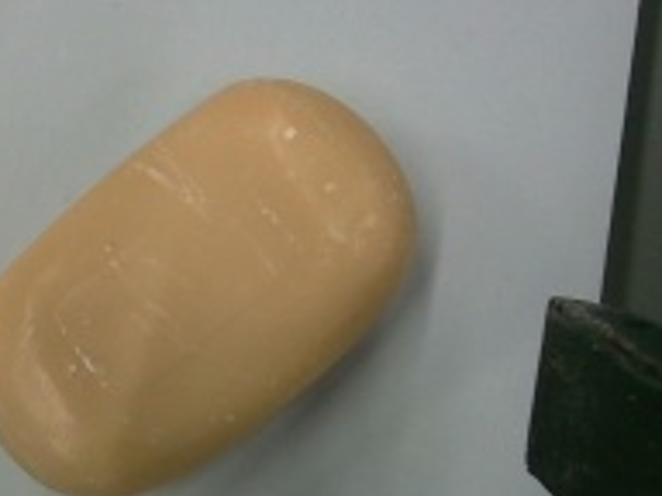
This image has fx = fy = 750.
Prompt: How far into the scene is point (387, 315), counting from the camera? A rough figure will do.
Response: 16 cm.

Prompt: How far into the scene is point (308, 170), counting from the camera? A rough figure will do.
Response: 14 cm.

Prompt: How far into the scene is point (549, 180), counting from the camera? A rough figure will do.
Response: 16 cm.

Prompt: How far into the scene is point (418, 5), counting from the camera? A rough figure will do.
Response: 17 cm.

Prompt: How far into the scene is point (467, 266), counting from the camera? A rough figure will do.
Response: 16 cm.

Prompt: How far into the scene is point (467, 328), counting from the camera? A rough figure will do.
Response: 16 cm.

